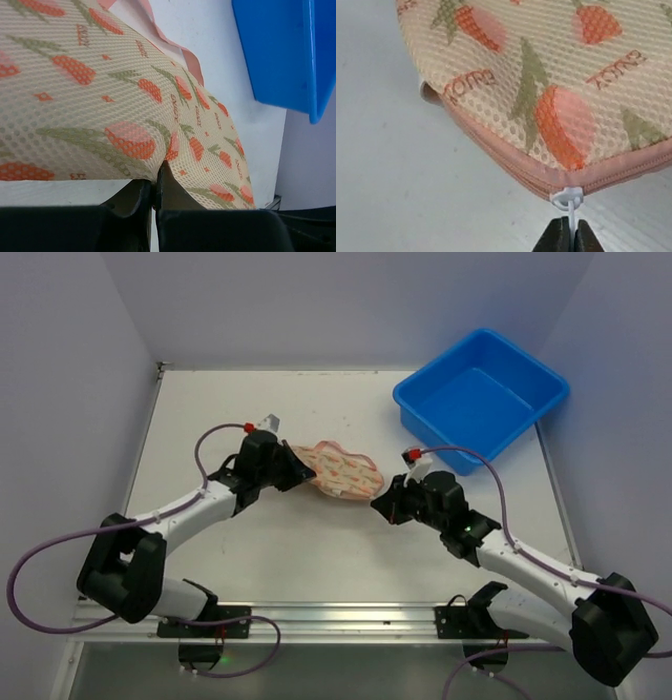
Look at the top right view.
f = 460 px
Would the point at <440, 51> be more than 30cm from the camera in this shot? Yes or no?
No
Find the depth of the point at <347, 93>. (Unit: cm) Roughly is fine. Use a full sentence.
The distance between the lens and the point at <347, 93> is 45cm.
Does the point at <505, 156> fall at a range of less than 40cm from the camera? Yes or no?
Yes
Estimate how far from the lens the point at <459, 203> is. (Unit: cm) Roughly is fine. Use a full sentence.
The distance between the lens and the point at <459, 203> is 33cm.
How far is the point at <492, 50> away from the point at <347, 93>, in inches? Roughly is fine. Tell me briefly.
Straight-line distance, the point at <492, 50> to the point at <347, 93>: 12in.
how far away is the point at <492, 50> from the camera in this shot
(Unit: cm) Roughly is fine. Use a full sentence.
From the lens, the point at <492, 50> is about 18cm away.
